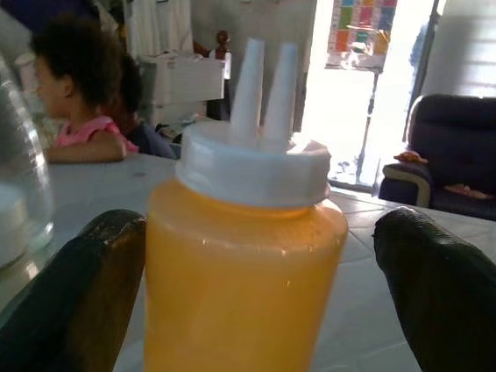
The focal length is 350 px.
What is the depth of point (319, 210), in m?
0.080
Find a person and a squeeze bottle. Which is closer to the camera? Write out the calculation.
Person: pixel (74, 96), depth ≈ 86.5 cm
Squeeze bottle: pixel (239, 289), depth ≈ 7.5 cm
Comparison: 7.5 < 86.5
Answer: squeeze bottle
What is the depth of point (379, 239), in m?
0.098
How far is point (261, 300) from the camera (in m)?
0.076
